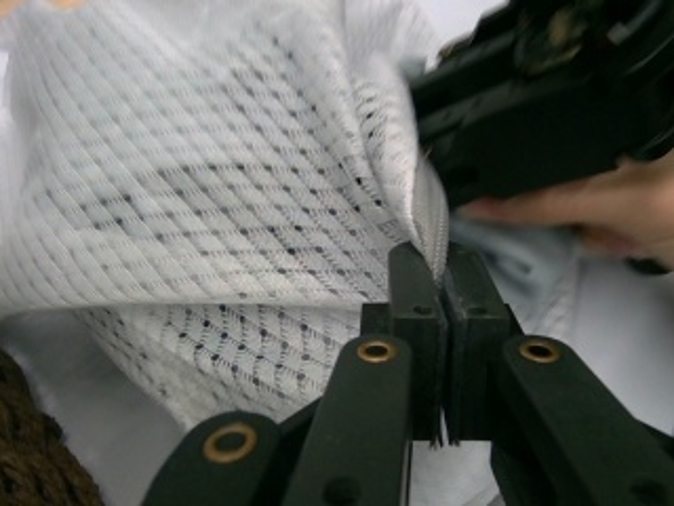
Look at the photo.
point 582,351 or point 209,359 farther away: point 582,351
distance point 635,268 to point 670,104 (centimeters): 10.7
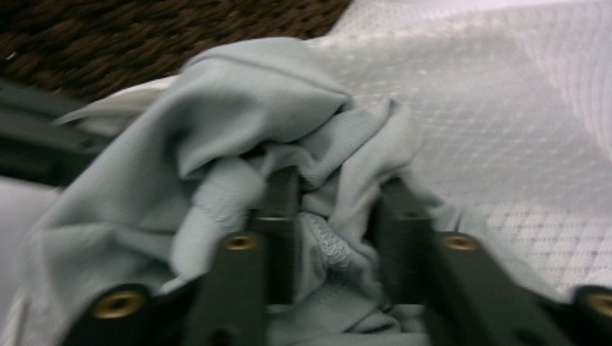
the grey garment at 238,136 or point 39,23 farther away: point 39,23
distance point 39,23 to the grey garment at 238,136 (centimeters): 11.8
